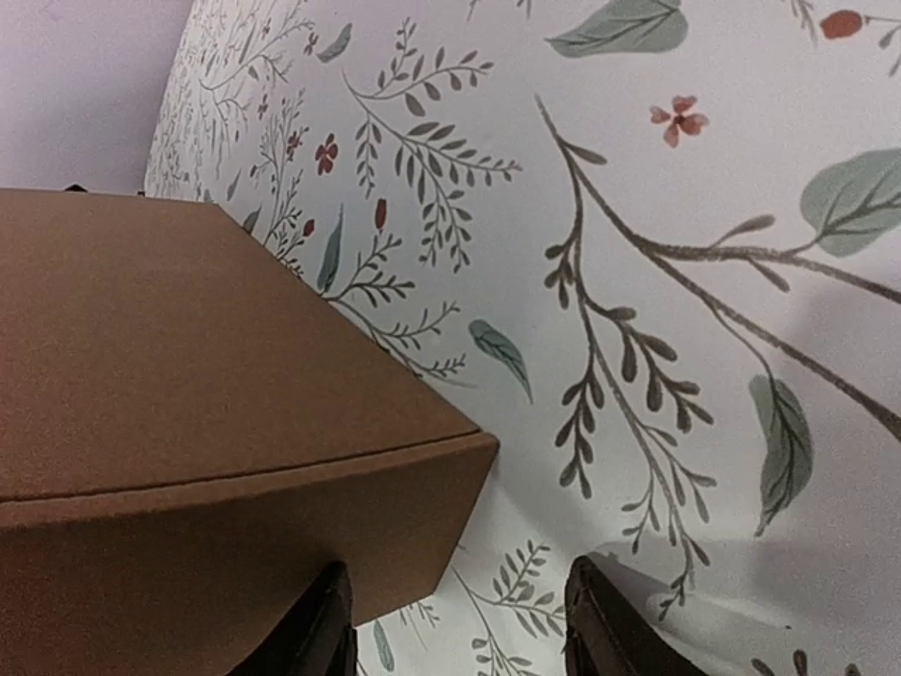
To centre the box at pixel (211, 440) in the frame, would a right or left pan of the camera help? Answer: left
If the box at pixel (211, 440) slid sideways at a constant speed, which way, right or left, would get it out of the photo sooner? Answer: left
